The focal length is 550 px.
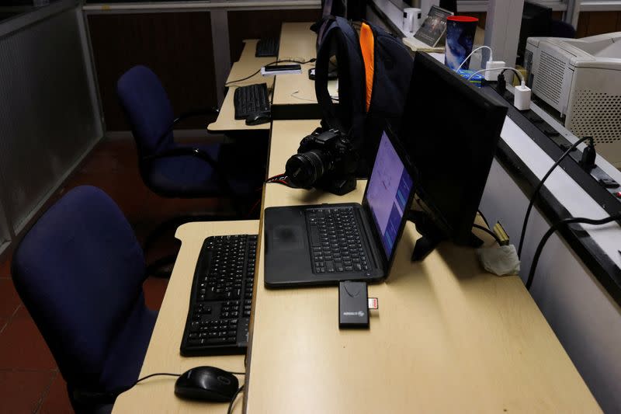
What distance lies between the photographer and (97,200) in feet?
5.01

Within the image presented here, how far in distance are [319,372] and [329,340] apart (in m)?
0.09

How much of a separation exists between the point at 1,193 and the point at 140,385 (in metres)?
2.07

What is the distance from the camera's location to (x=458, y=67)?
2113 millimetres

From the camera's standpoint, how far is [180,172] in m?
2.70

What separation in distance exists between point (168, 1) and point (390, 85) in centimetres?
311

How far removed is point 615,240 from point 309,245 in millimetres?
680

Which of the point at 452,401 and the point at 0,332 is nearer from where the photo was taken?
the point at 452,401

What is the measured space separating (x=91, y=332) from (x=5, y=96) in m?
2.21

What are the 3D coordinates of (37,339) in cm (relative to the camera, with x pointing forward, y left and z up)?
(234, 116, -56)

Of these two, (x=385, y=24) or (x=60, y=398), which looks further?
(x=385, y=24)

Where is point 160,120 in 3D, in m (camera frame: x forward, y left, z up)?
(2.79, 0.76, 0.44)

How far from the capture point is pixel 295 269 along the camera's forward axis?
1296mm

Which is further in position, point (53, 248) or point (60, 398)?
point (60, 398)

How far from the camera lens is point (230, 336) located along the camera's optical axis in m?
1.37

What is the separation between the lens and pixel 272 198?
1.65 metres

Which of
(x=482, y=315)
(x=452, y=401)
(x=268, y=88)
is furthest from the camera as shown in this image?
(x=268, y=88)

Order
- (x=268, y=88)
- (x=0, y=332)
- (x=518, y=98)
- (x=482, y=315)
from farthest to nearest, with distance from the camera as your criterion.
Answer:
(x=268, y=88)
(x=0, y=332)
(x=518, y=98)
(x=482, y=315)

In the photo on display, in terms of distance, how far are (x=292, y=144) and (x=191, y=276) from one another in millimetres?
714

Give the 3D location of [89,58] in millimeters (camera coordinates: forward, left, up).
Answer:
(4199, 1682, 1129)

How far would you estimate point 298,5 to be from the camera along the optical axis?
4273 mm

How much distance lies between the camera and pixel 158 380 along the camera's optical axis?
127 centimetres

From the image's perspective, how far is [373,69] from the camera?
5.57 feet
